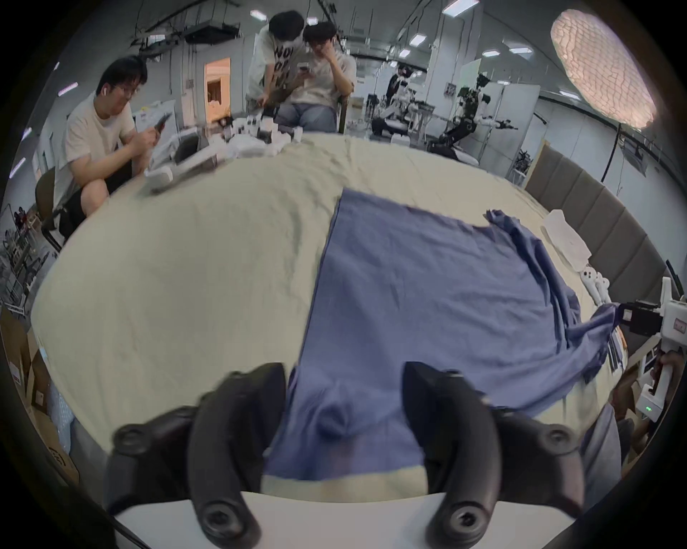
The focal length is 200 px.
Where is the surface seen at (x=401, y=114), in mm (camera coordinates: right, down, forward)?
(1124, -3137, 3043)

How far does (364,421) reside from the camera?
13.6 centimetres

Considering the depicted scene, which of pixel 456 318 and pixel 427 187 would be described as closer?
pixel 456 318

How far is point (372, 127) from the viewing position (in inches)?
127.32

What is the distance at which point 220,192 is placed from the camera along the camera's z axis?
0.344 m

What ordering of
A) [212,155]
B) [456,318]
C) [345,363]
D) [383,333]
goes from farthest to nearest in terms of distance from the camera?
[212,155], [456,318], [383,333], [345,363]

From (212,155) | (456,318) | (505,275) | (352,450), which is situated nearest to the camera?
(352,450)

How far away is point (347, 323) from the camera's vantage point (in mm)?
195

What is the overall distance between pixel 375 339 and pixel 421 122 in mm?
4546

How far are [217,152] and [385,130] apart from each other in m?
3.742

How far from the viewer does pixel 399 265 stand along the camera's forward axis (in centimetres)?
25.9

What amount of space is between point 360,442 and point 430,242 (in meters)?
0.285

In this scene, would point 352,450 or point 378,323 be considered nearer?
point 352,450

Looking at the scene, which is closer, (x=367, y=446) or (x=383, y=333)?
(x=367, y=446)

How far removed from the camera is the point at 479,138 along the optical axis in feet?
8.240

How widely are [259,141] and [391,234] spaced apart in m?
0.554

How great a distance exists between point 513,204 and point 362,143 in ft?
2.169

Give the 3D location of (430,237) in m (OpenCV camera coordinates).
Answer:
(0.143, -0.062, 0.313)

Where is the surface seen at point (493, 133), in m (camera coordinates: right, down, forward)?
(2.370, -2.237, 2.092)

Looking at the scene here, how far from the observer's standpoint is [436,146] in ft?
6.785

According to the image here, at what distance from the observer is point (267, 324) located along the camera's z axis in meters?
0.184

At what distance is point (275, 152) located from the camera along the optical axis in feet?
1.679

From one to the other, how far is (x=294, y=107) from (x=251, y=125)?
2.449 ft
